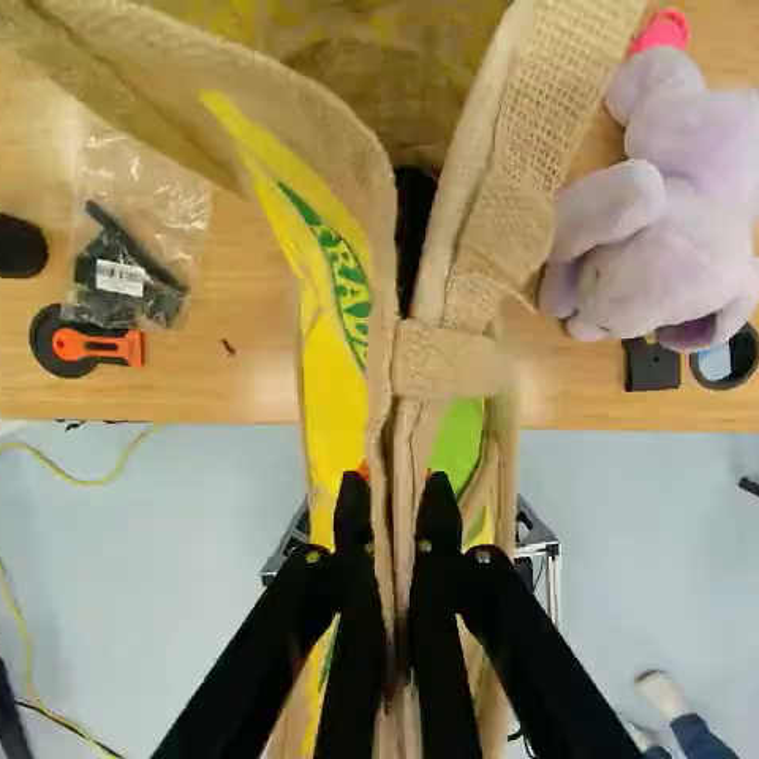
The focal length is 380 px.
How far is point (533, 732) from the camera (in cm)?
9.3
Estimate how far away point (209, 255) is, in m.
0.453
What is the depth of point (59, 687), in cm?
136.1
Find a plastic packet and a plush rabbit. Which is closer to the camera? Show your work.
Plastic packet: pixel (139, 222), depth ≈ 44.0 cm
Plush rabbit: pixel (653, 245), depth ≈ 29.7 cm
Depths: 29.7 < 44.0
Closer to the camera: plush rabbit
